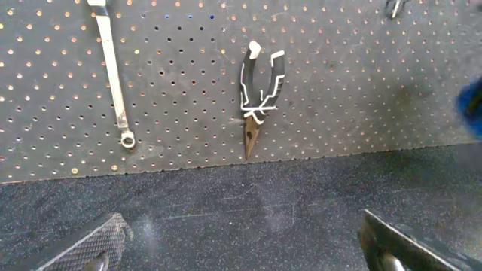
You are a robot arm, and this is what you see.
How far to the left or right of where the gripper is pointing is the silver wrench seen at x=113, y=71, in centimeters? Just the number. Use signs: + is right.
-15.7
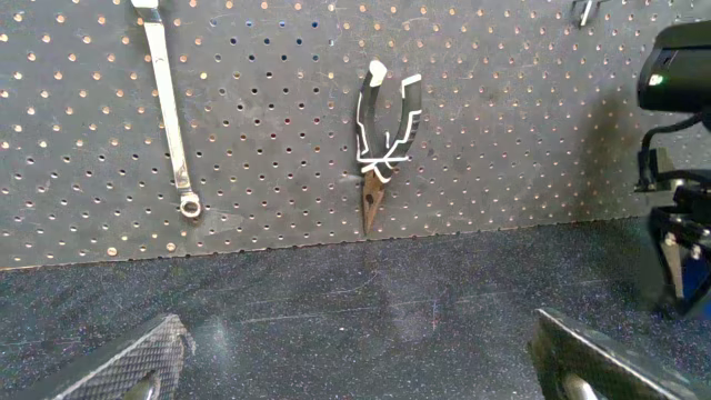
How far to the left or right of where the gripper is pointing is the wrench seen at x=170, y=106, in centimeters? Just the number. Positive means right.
-15.4
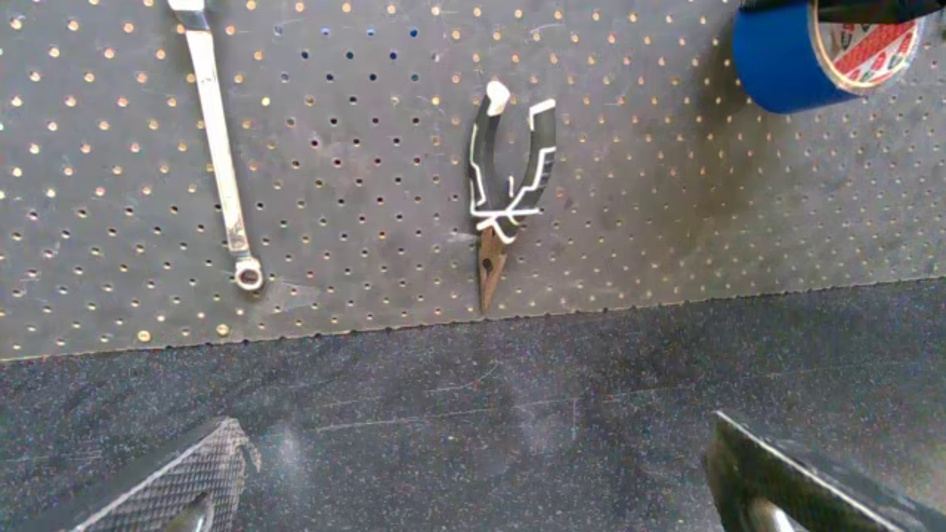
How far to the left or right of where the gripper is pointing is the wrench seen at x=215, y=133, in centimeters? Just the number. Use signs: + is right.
-16.0
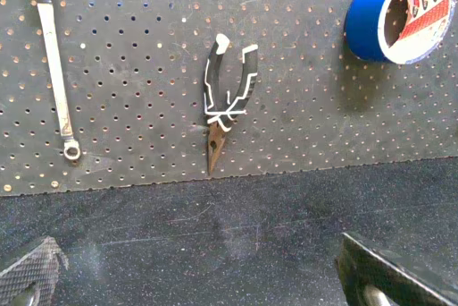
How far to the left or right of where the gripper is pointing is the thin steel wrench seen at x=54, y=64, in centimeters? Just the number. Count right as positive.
-15.0
